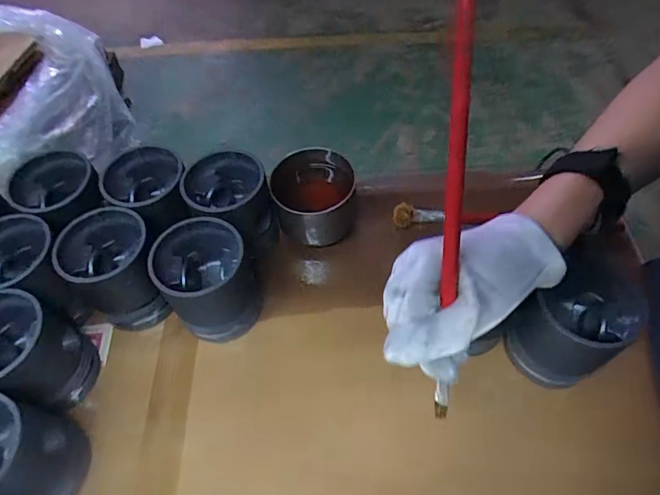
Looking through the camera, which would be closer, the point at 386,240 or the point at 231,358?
the point at 231,358

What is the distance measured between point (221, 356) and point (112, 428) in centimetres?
13.2

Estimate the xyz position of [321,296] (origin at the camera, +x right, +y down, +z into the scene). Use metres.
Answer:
(-0.010, 0.059, 0.545)

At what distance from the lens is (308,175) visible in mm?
578

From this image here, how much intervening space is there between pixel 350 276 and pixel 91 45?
2.25m

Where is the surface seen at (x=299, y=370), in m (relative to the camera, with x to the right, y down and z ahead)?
(-0.034, 0.136, 0.509)

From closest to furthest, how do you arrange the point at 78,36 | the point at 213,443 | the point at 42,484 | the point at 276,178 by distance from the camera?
the point at 42,484 → the point at 213,443 → the point at 276,178 → the point at 78,36

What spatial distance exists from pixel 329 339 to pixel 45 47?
6.585 feet

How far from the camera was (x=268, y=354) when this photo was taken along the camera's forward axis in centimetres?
50.9

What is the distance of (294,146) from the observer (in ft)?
7.99

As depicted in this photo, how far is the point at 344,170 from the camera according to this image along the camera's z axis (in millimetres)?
574

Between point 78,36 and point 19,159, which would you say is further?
point 78,36

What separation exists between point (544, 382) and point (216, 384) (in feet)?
1.09

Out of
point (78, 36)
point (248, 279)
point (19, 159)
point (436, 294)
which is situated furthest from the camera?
point (78, 36)

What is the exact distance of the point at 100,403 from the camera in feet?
1.60

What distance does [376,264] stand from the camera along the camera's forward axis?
0.57 m

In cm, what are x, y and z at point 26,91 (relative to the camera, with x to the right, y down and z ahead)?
(-116.1, -59.5, 175.5)

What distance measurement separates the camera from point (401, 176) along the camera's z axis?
0.62 metres

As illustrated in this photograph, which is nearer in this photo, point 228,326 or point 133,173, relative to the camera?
point 228,326

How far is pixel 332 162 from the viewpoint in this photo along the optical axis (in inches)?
22.57

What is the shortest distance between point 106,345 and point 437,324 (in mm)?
395

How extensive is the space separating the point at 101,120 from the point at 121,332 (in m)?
1.73

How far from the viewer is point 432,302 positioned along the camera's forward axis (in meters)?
0.28
